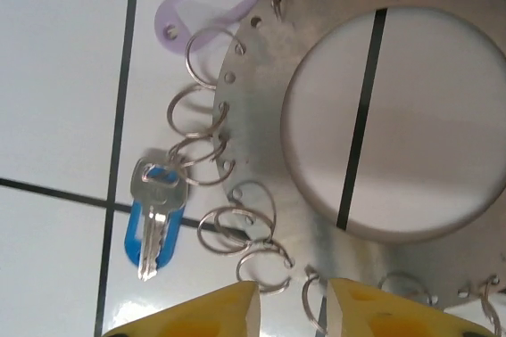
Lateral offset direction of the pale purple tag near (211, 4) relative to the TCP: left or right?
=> left
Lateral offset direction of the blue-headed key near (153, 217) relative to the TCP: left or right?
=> left
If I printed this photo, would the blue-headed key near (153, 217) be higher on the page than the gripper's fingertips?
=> yes
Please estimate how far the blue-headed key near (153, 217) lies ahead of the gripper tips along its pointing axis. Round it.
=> 6 cm
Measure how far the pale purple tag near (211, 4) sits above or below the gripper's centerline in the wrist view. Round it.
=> up by 7 cm
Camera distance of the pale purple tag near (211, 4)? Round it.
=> 14 cm
